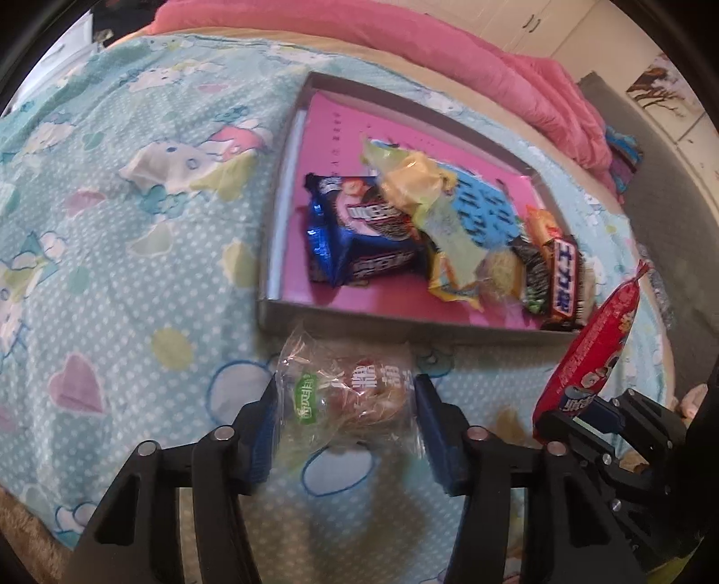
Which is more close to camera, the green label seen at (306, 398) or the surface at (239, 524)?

The surface at (239, 524)

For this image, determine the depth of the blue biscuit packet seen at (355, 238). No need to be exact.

12 centimetres

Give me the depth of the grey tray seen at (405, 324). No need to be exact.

12 centimetres

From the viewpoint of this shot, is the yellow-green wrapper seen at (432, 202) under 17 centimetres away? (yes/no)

Yes

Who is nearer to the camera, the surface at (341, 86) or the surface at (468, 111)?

The surface at (341, 86)

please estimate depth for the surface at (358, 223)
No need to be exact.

13 centimetres

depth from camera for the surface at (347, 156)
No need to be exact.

18 centimetres

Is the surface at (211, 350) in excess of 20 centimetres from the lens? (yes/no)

No

